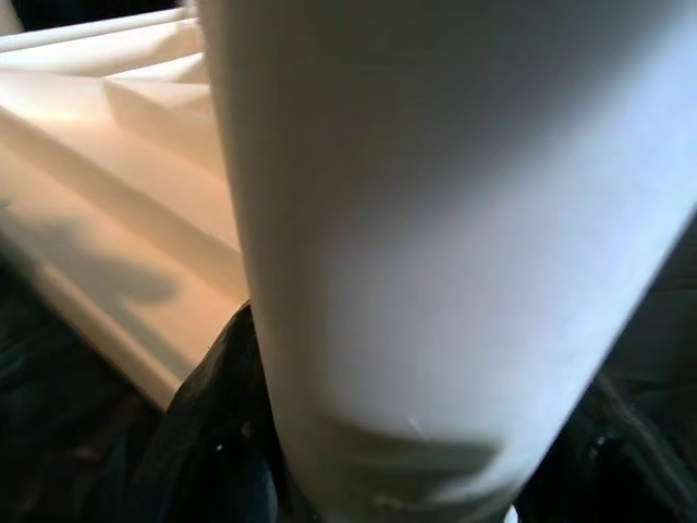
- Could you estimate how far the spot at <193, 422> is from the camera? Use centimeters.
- Estimated at 5.9 cm.
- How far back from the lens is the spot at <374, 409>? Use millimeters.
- 54 mm, roughly.
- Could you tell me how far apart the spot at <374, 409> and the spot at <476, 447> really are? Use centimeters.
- Looks like 1.4 cm.
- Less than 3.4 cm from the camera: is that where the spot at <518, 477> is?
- Nope
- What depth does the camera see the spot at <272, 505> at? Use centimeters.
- That's 6.2 cm.
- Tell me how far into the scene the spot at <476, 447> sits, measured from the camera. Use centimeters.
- Approximately 5.6 cm.
